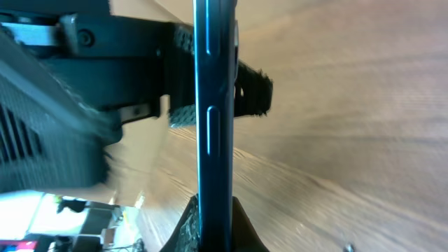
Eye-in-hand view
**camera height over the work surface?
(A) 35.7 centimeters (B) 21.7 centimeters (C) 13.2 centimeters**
A

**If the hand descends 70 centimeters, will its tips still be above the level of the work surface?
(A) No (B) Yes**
A

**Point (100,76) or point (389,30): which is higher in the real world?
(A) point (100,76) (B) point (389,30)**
A

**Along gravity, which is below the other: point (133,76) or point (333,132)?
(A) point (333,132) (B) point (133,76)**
A

